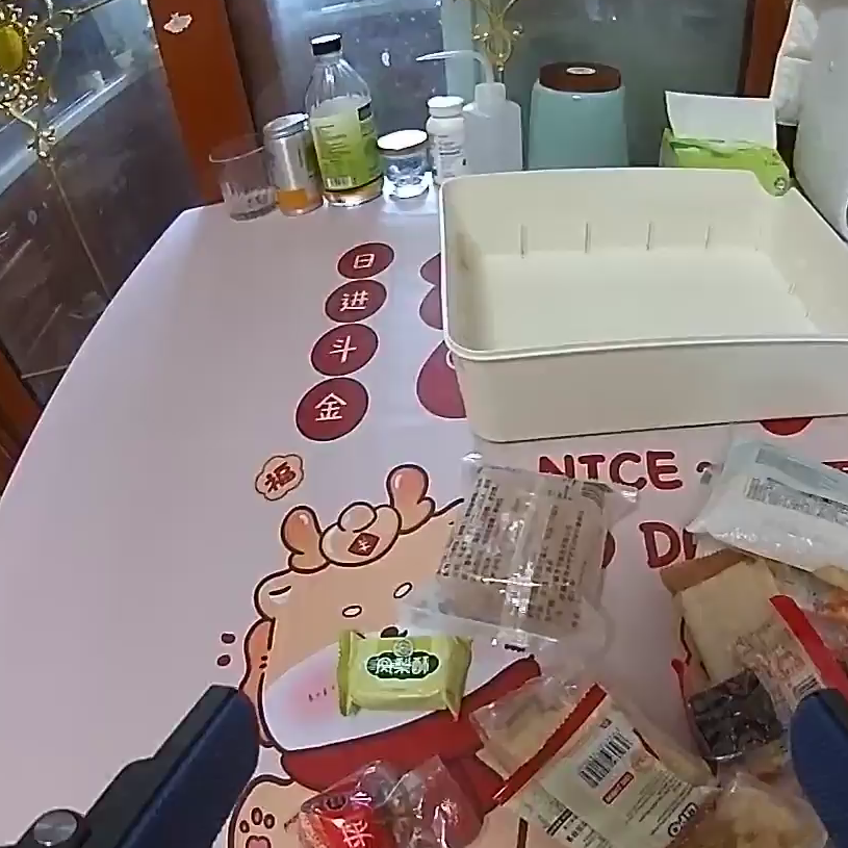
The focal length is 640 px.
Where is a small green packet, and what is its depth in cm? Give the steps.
Pixel: (379, 669)
Opposite edges: (337, 672), (467, 672)
Span in pixels = 467 - 337 = 130 px
Actual span ≈ 6.8 cm
Depth = focal length × actual span / span in pixels = 640 × 6.8 / 130 = 33.5 cm
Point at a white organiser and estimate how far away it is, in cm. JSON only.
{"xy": [599, 298], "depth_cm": 50.9}
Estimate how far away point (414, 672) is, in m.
0.313
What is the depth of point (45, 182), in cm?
63.8
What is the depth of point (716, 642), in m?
0.311
